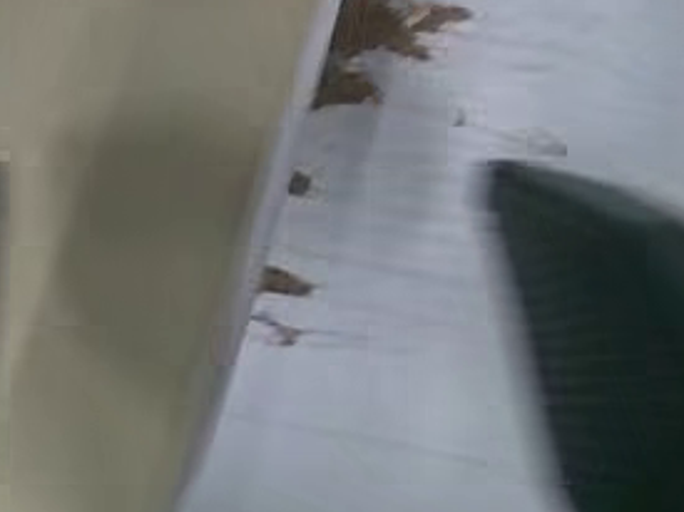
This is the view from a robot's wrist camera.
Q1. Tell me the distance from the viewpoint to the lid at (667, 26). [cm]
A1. The depth is 13.7 cm.

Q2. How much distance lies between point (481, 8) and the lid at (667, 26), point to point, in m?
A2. ~0.026 m

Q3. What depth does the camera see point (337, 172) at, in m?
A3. Approximately 0.129 m.

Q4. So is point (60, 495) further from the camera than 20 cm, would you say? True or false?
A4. False

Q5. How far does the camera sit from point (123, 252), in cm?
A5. About 12.5 cm from the camera.

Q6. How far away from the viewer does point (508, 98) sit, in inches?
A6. The camera is 5.2 in from point (508, 98).

